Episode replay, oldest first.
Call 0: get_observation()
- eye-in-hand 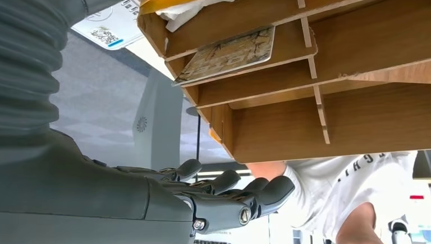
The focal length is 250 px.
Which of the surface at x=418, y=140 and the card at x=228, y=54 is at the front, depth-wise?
The nearer one is the card at x=228, y=54.
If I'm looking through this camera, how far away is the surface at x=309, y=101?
Approximately 0.233 m.
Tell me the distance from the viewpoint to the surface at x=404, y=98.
It's 0.198 m away.
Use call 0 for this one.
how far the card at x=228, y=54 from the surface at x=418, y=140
Just about 0.163 m.
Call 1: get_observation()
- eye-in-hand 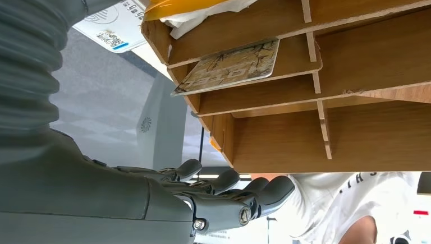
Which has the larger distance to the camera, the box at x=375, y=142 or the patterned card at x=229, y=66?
It's the box.
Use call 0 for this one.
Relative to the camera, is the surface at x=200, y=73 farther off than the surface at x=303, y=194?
no
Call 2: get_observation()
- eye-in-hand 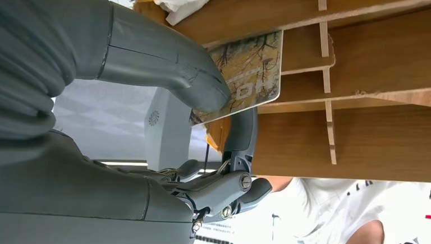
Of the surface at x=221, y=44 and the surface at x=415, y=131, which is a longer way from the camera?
The surface at x=415, y=131 is deeper.
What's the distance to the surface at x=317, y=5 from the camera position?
Estimated at 0.118 m.
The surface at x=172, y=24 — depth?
I'd say 0.166 m.
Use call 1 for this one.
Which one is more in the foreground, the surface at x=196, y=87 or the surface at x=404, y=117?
It looks like the surface at x=196, y=87 is nearer.
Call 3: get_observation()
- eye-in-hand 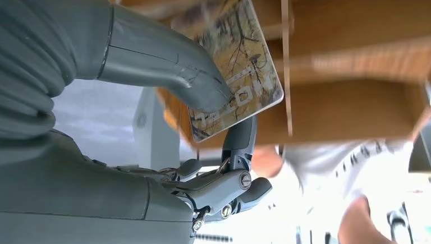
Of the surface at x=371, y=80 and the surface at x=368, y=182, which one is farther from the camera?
The surface at x=368, y=182 lies farther out.
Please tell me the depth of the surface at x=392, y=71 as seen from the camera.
Roughly 0.172 m from the viewpoint.
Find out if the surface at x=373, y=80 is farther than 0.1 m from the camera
yes
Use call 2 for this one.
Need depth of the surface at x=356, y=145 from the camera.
The camera is 0.193 m from the surface at x=356, y=145.
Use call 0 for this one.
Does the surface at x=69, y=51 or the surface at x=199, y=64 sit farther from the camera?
Farther: the surface at x=69, y=51
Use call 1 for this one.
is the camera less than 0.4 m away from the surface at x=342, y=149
yes
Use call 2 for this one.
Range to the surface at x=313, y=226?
0.649 m.
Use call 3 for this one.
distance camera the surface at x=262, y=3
The depth is 0.146 m.
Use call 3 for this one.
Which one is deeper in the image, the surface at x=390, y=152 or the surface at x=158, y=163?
Looks like the surface at x=158, y=163.
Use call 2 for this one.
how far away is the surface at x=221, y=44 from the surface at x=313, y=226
I get 0.646 m.
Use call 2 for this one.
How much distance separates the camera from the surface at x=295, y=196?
Around 0.627 m.
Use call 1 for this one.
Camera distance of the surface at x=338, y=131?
Maybe 0.214 m.
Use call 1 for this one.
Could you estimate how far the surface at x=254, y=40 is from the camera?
Maybe 0.147 m.
